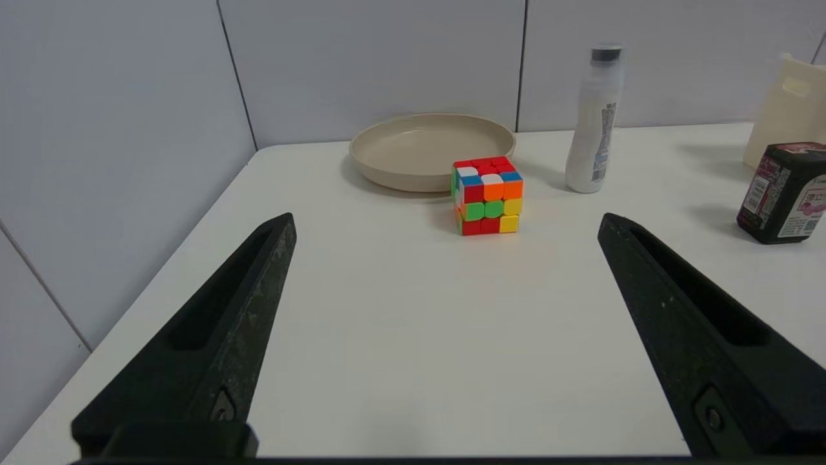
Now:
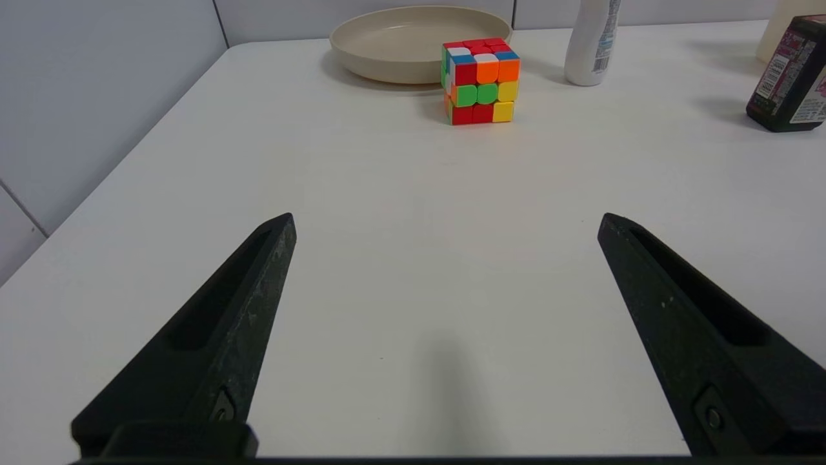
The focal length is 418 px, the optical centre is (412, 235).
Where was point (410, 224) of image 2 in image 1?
[423, 342]
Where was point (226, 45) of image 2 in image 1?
[255, 148]
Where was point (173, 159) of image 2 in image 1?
[206, 268]
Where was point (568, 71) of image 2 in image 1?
[568, 178]
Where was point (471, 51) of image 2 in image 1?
[478, 172]
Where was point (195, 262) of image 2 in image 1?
hidden
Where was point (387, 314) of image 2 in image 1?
[402, 441]
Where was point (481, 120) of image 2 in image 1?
[489, 231]
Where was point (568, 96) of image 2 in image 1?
[570, 204]
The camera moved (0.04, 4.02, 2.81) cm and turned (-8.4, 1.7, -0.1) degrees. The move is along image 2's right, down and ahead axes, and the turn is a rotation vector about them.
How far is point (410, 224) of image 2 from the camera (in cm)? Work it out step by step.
Same point in image 1: (423, 342)
Lens distortion: small
Corrected for the turn = (423, 342) rotated by (8.4, -1.7, 0.1) degrees = (410, 279)
Shift in y = 279 − 224 = 55 px
Pixels from centre = 279 − 235 = 44 px
Depth = (focal length × move down − pixels from centre × move ahead) / shift = (418 × 4.02 − 44 × 2.81) / 55 = (1680.36 − 123.64) / 55 = 1556.72 / 55 = 28.3 cm
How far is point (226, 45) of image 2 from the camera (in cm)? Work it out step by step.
Same point in image 1: (255, 148)
Lens distortion: small
Corrected for the turn = (255, 148) rotated by (8.4, -1.7, 0.1) degrees = (234, 80)
Shift in y = 80 − 45 = 35 px
Pixels from centre = 80 − 235 = -155 px
Depth = (focal length × move down − pixels from centre × move ahead) / shift = (418 × 4.02 − (-155) × 2.81) / 35 = (1680.36 − (-435.55)) / 35 = 2115.91 / 35 = 60.5 cm
